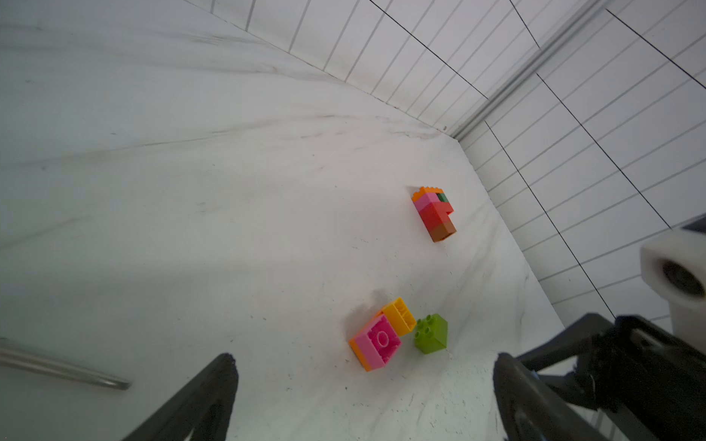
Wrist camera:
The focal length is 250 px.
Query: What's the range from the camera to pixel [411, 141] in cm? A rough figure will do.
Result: 60
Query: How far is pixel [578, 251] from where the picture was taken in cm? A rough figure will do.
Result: 60
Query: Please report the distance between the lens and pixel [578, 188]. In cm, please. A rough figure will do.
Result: 60
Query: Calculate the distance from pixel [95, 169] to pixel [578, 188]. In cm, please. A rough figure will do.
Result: 85
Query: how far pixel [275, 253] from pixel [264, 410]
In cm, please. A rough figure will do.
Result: 12
